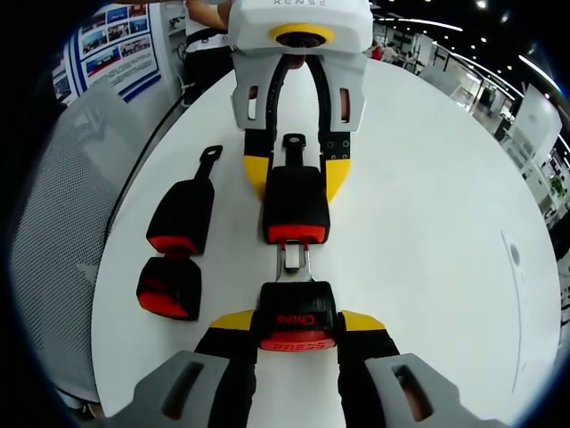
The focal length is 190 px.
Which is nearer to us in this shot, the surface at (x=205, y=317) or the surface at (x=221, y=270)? the surface at (x=205, y=317)
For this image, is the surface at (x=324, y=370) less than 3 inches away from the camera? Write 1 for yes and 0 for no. 0
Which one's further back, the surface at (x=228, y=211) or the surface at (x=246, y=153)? the surface at (x=228, y=211)
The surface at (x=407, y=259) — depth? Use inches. approximately 6.0 inches
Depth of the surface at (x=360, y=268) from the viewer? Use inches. approximately 5.9 inches
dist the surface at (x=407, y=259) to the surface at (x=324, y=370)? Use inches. approximately 4.8 inches
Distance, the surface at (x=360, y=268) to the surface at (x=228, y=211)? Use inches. approximately 5.3 inches
